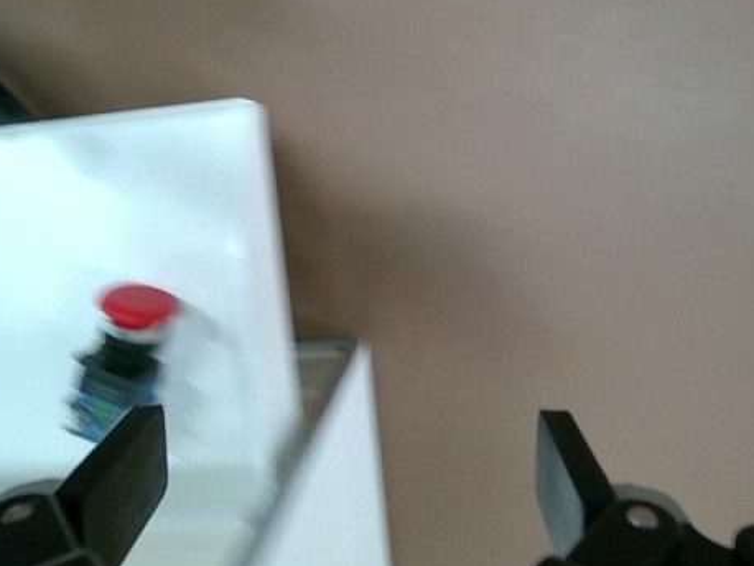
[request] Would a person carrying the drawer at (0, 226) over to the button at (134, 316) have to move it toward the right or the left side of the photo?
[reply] right
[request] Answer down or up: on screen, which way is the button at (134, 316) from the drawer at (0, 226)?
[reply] down
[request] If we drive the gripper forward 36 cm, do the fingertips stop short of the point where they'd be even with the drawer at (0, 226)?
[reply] Nope
